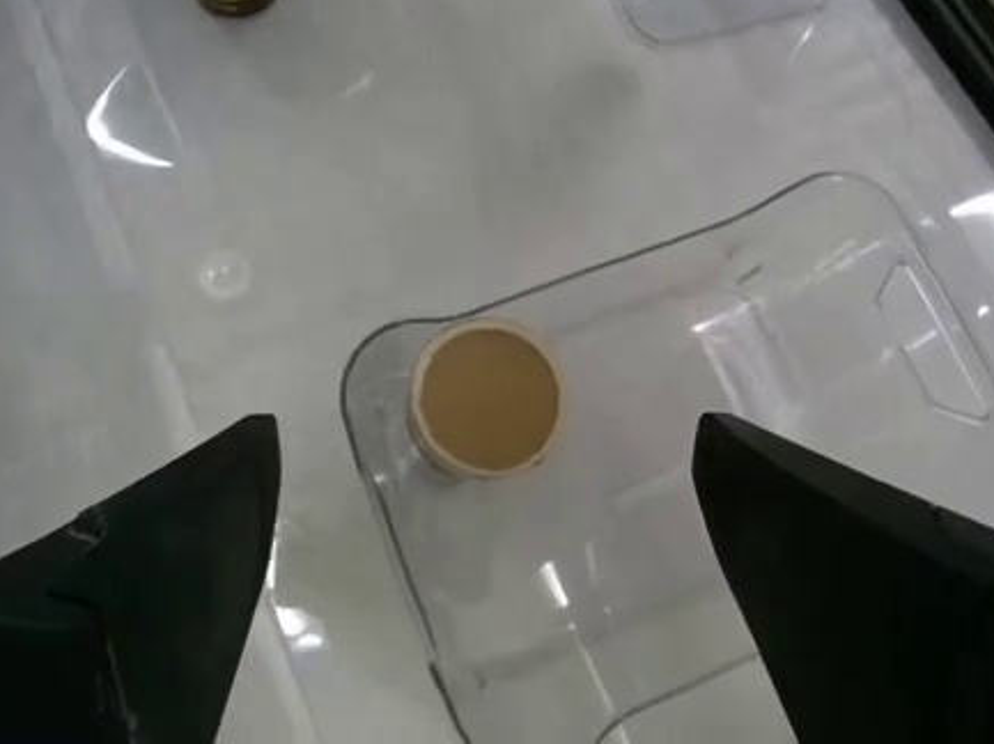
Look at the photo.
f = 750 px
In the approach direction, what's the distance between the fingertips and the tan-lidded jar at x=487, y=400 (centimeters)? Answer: 15.5
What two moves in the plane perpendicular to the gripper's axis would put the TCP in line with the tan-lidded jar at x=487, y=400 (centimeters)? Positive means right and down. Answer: 0.9, 6.7
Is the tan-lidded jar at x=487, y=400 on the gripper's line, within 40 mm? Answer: No.
